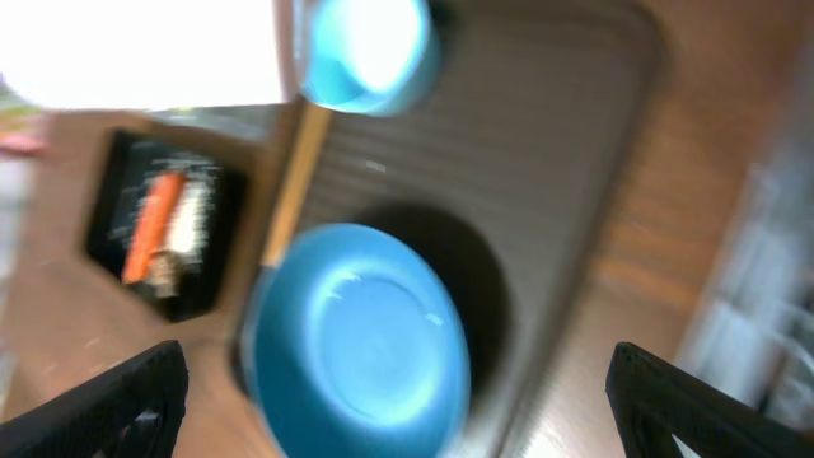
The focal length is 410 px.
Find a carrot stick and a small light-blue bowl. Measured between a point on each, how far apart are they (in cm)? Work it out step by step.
Carrot stick: pixel (168, 185), depth: about 51.0 cm
Small light-blue bowl: pixel (354, 355), depth: about 36.3 cm
Difference in the image plane: about 29.8 cm
Depth difference = 51.0 - 36.3 = 14.7 cm
Total distance = sqrt(difference in the image plane^2 + depth difference^2) = sqrt(29.8^2 + 14.7^2) = 33.2 cm
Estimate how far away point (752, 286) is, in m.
0.185
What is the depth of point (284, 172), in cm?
43.4
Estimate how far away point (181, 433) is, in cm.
47.3
